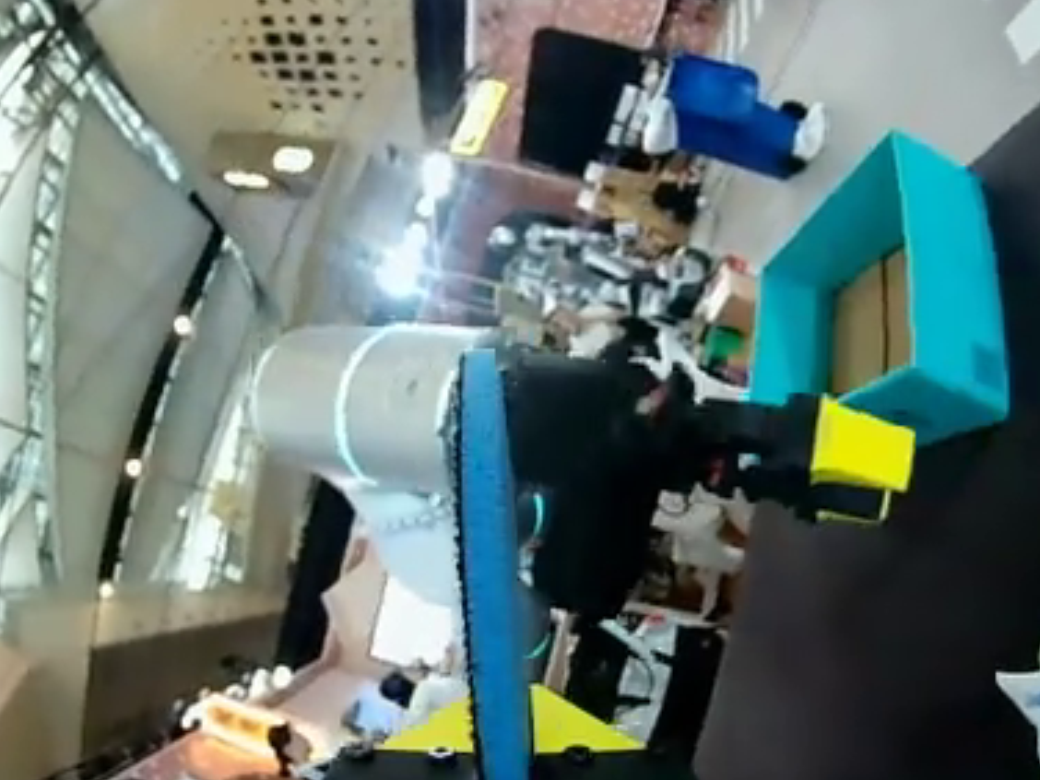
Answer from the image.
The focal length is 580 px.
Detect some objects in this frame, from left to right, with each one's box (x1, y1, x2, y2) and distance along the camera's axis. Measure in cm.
white sneaker: [642, 94, 678, 155], 273.7 cm
teal box: [750, 133, 1010, 443], 42.4 cm
white sneaker: [791, 102, 827, 163], 240.4 cm

